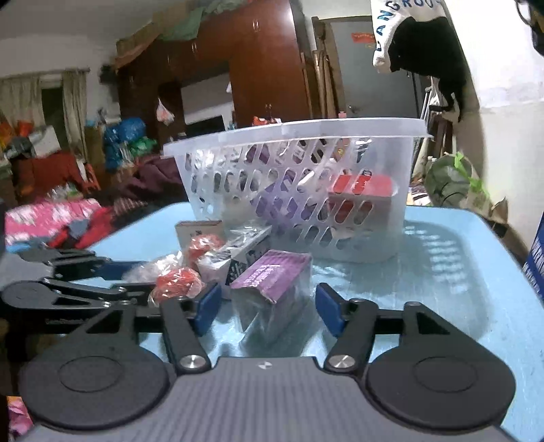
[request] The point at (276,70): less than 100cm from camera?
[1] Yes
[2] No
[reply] 2
